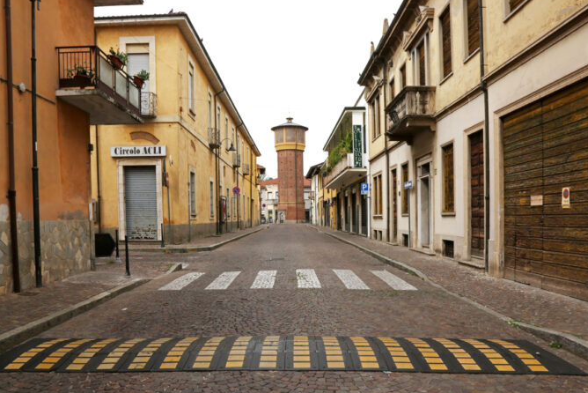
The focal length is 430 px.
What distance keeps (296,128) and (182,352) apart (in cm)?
6590

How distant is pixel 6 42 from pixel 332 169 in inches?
1048

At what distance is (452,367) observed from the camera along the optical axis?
391cm

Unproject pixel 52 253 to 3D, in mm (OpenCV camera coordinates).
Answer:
(-4718, 1110, 8445)

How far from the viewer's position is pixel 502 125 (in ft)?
29.4

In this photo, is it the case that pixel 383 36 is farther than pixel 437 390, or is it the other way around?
pixel 383 36

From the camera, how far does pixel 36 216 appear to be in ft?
25.6

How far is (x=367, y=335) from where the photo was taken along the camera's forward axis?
4.90 meters

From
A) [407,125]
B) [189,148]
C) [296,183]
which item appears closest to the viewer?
[407,125]

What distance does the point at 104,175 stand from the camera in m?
18.2

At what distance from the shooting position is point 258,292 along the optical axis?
25.1 feet

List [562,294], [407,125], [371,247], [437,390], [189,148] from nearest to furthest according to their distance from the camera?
[437,390]
[562,294]
[407,125]
[371,247]
[189,148]

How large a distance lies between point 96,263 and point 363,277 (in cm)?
721

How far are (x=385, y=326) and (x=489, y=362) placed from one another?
1.46m

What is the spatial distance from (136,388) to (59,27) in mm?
8227

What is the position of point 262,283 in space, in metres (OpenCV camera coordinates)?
(-0.63, 1.73, 8.62)

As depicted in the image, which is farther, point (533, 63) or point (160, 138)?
point (160, 138)

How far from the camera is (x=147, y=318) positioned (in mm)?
5871

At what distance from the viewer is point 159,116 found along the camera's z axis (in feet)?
59.3

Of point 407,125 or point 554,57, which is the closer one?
point 554,57

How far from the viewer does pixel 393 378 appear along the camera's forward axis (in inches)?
144

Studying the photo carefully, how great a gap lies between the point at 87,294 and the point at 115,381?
3967 mm

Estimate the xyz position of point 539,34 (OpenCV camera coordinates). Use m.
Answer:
(4.21, -2.78, 7.43)
